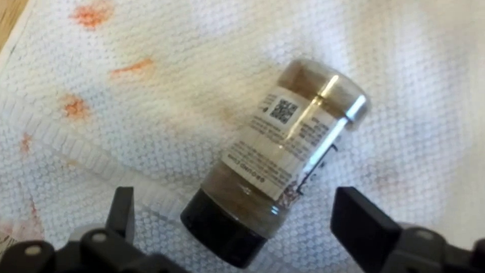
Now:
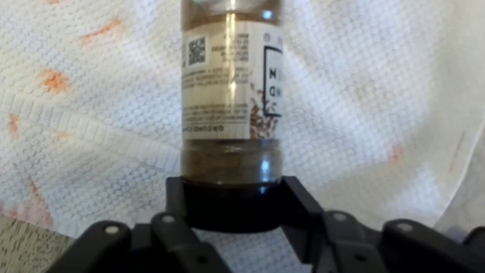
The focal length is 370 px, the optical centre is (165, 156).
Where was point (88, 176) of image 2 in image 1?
[90, 209]
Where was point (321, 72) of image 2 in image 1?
[346, 153]
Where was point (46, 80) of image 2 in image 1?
[66, 104]
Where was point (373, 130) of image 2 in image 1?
hidden
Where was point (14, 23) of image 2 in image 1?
[46, 42]
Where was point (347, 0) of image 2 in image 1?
[387, 87]
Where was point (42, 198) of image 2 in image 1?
[39, 221]
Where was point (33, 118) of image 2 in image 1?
[46, 140]
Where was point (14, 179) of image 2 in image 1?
[16, 197]
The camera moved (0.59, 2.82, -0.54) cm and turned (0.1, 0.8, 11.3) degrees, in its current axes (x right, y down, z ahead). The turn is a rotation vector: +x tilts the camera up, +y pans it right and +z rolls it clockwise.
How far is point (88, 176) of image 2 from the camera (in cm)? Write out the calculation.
Match in image 1: (90, 209)
Lens distortion: small
Without the rotation = (90, 209) rotated by (-0.1, -0.8, -11.3) degrees = (97, 224)
Parallax in y = 224 - 176 = 48 px
Pixels from centre = 224 - 156 = 68 px
Depth = (focal length * move down - pixels from centre * move ahead) / parallax = (370 * 2.82 - 68 * (-0.54)) / 48 = (1043.4 - (-36.72)) / 48 = 1080.12 / 48 = 22.5 cm
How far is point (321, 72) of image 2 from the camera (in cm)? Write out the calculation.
Match in image 1: (346, 153)
Lens distortion: small
Without the rotation = (346, 153) rotated by (-0.1, -0.8, -11.3) degrees = (336, 119)
Parallax in y = 119 - 72 = 47 px
Pixels from centre = 119 - 156 = -37 px
Depth = (focal length * move down - pixels from centre * move ahead) / parallax = (370 * 2.82 - (-37) * (-0.54)) / 47 = (1043.4 - 19.98) / 47 = 1023.42 / 47 = 21.8 cm
